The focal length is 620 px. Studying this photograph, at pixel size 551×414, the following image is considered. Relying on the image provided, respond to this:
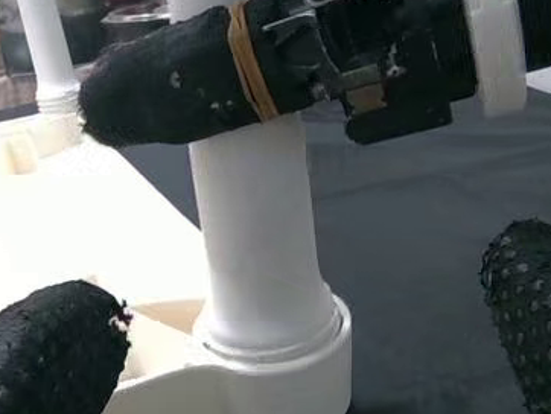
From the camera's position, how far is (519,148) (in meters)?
0.457

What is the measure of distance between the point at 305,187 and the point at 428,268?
145 millimetres

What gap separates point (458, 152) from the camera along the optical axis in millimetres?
455

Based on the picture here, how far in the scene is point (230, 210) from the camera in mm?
172

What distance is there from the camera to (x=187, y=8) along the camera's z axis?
0.151 metres

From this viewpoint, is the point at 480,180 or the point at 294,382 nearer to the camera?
the point at 294,382

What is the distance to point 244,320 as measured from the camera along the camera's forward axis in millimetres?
189

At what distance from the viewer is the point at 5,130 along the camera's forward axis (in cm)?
52.1

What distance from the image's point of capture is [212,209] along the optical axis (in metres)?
0.176

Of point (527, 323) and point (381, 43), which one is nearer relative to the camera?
point (527, 323)

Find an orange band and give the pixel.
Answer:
(247,50)

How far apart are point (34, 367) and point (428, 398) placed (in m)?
0.172

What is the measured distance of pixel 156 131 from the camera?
159mm

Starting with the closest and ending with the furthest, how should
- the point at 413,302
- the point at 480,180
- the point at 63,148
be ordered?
the point at 413,302 → the point at 480,180 → the point at 63,148

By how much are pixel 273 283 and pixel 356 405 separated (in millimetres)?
63

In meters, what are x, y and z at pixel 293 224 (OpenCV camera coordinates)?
(0.005, 0.005, 0.178)

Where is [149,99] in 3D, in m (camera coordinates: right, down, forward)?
(-0.030, -0.026, 0.151)

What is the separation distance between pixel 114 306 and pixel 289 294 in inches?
3.80
